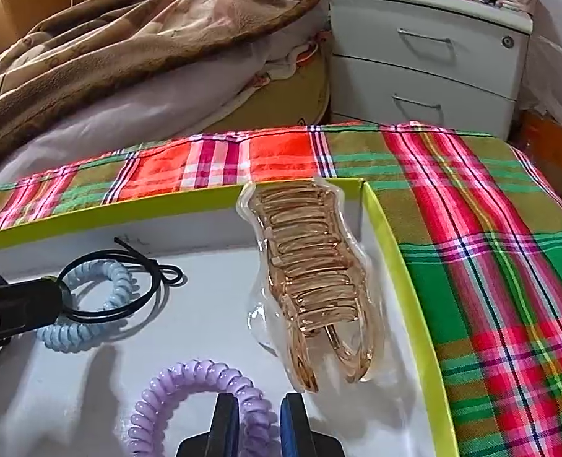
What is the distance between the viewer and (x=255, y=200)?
13.8cm

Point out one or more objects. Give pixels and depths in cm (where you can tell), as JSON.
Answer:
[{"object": "purple coil tie", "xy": [191, 378]}, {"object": "plaid cloth", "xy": [536, 298], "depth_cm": 15.5}, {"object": "light blue coil hair tie", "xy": [112, 273]}]

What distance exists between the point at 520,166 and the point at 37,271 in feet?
1.095

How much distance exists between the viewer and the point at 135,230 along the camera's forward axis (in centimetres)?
18.2

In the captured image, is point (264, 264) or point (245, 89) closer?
point (264, 264)

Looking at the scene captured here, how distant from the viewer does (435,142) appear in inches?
10.40

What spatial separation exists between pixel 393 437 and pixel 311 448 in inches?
1.96

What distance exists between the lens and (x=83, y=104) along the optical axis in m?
0.449

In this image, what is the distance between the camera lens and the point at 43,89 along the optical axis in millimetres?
449

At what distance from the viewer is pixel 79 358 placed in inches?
5.65

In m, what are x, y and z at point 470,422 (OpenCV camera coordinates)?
(0.073, 0.068, 0.116)

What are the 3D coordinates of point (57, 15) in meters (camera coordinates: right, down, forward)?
(-0.740, -0.805, 1.023)

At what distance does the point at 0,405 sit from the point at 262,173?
192 millimetres

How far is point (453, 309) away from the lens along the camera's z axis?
156mm

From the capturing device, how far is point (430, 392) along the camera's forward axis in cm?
10.1

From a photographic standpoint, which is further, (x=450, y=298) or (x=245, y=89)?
(x=245, y=89)

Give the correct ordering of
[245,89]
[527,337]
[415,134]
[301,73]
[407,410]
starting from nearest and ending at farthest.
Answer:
[407,410] → [527,337] → [415,134] → [245,89] → [301,73]

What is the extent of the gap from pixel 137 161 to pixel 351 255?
203 millimetres
